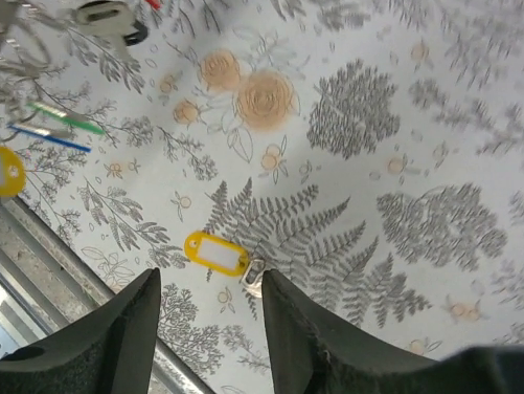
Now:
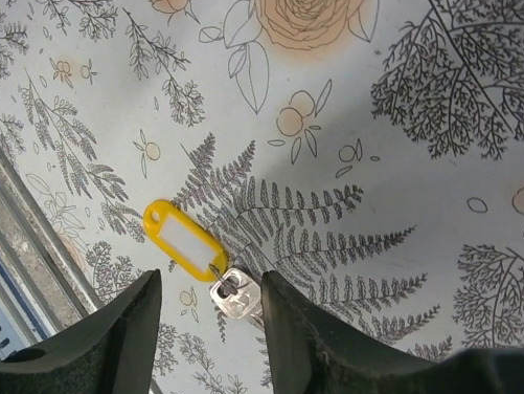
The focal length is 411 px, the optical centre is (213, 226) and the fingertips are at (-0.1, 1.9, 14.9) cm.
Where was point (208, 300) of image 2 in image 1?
[239, 291]
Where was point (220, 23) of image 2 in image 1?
[219, 122]
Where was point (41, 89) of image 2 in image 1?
[96, 185]
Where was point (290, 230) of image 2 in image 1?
[283, 222]
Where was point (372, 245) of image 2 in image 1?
[332, 214]
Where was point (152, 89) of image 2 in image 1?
[180, 165]
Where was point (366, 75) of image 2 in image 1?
[302, 130]
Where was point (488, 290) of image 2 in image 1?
[397, 217]
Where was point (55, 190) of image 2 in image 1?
[109, 252]
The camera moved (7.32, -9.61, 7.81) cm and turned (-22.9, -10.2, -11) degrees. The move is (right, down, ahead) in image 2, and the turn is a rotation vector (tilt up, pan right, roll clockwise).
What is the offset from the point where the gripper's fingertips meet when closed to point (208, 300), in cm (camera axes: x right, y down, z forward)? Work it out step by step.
In image 1: (239, 291)
Lens distortion: small
Without the rotation = (239, 291) rotated by (22.9, 10.2, 11) degrees = (318, 136)
Parallax in y = 136 - 300 = -164 px
Pixels from centre = 136 - 226 = -90 px
Depth = (focal length × move down - pixels from centre × move ahead) / parallax = (411 × (-9.61) - (-90) × 7.81) / (-164) = (-3949.71 - (-702.9)) / (-164) = -3246.81 / (-164) = 19.8 cm
Right of the camera = (x - centre x) × depth / focal length = (208 - 213) × 19.8 / 411 = -0.2 cm
Down from the camera = (y - centre y) × depth / focal length = (300 - 226) × 19.8 / 411 = 3.6 cm
Offset = (right, down, depth) - fingertips = (-0.2, 3.6, 19.8) - (-0.1, 1.9, 14.9) = (-0.1, 1.7, 4.9) cm
If I closed now, would that point be between the fingertips? no
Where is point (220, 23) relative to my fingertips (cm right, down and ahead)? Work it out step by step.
In image 1: (219, 122)
Lens distortion: small
Without the rotation = (219, 122) rotated by (22.9, 10.2, 11) degrees = (347, -78)
Parallax in x = 347 - 220 = 127 px
Pixels from centre = 347 - 213 = 134 px
Depth = (focal length × move right - pixels from centre × move ahead) / parallax = (411 × 7.32 - 134 × 7.81) / 127 = (3008.52 - 1046.54) / 127 = 1961.98 / 127 = 15.4 cm
Right of the camera = (x - centre x) × depth / focal length = (220 - 213) × 15.4 / 411 = 0.3 cm
Down from the camera = (y - centre y) × depth / focal length = (23 - 226) × 15.4 / 411 = -7.6 cm
Offset = (right, down, depth) - fingertips = (0.3, -7.6, 15.4) - (-0.1, 1.9, 14.9) = (0.4, -9.5, 0.5) cm
If I closed now, would that point be between the fingertips? no
